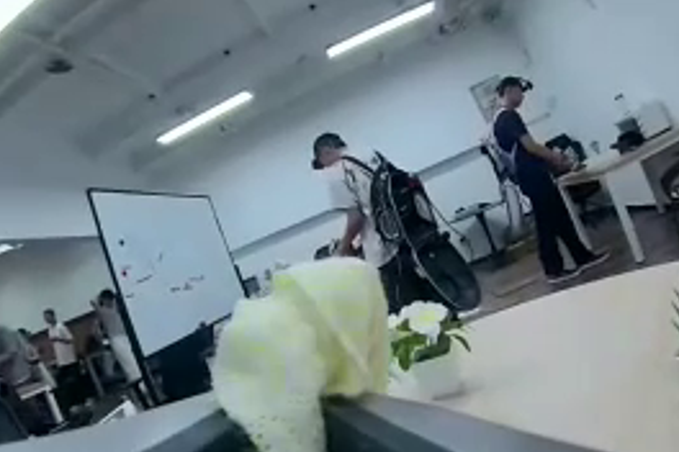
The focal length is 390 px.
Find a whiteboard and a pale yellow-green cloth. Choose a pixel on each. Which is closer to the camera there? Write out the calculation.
Whiteboard: pixel (163, 245), depth ≈ 237.5 cm
Pale yellow-green cloth: pixel (304, 345), depth ≈ 9.6 cm
Comparison: 9.6 < 237.5
Answer: pale yellow-green cloth
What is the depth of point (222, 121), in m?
5.57
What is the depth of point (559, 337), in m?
0.53
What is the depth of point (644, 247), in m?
2.45
